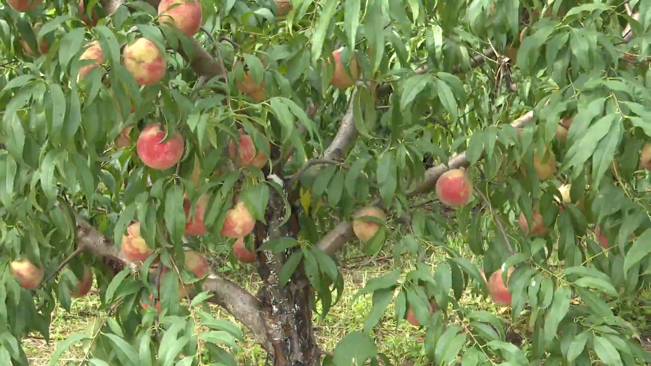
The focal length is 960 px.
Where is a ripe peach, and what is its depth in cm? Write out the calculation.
Pixel: (159, 148)
Edges: (137, 137), (180, 158)
Apparent size = √((180 − 137)² + (158 − 137)²) = 48 px
True size ≈ 7.5 cm
Depth = focal length × true size / apparent size = 960 × 7.5 / 48 = 150.0 cm
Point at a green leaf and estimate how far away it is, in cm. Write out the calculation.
Pixel: (175, 213)
Edges: (173, 186), (175, 243)
Apparent size = √((175 − 173)² + (243 − 186)²) = 57 px
True size ≈ 8.7 cm
Depth = focal length × true size / apparent size = 960 × 8.7 / 57 = 146.5 cm
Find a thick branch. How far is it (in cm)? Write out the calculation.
Pixel: (422, 186)
Edges: (321, 247), (532, 113)
Apparent size = √((532 − 321)² + (247 − 113)²) = 250 px
True size ≈ 48.5 cm
Depth = focal length × true size / apparent size = 960 × 48.5 / 250 = 186.2 cm
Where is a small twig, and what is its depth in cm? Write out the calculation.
Pixel: (496, 219)
Edges: (477, 187), (514, 253)
Apparent size = √((514 − 477)² + (253 − 187)²) = 76 px
True size ≈ 13.5 cm
Depth = focal length × true size / apparent size = 960 × 13.5 / 76 = 170.5 cm
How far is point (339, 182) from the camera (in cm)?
169.6
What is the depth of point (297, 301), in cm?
191.1
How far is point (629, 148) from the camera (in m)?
1.449
